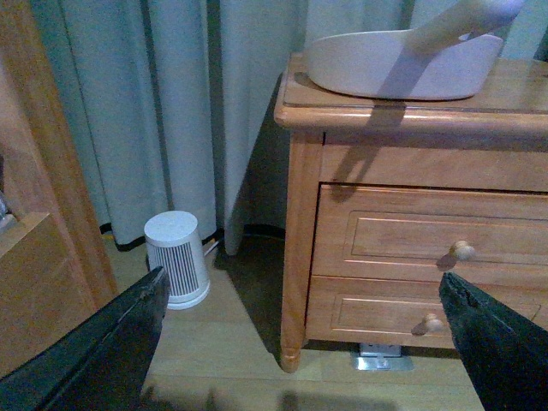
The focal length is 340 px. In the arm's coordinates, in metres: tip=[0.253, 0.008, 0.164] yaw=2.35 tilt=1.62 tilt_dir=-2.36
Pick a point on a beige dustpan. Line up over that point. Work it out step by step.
Beige dustpan: at (402, 62)
Spot straight below the gripper: below the image
Offset right in the image ≈ 0.124 m
Offset up in the image ≈ 0.299 m
Image right, in the arm's axes = (cos(yaw), sin(yaw)) = (cos(2.35), sin(2.35)) = (-0.703, 0.711)
Image up, in the arm's axes = (-sin(yaw), cos(yaw)) = (-0.711, -0.703)
Move = offset right × image right + offset up × image up = 0.124 × (-0.703, 0.711) + 0.299 × (-0.711, -0.703) = (-0.300, -0.122) m
New position = tip + move = (0.253, 0.008) + (-0.300, -0.122) = (-0.047, -0.114) m
Length of the move = √((-0.300)² + (-0.122)²) = 0.324 m
Lined up to begin with (within 0.02 m)? 0.324 ≥ 0.02, so no
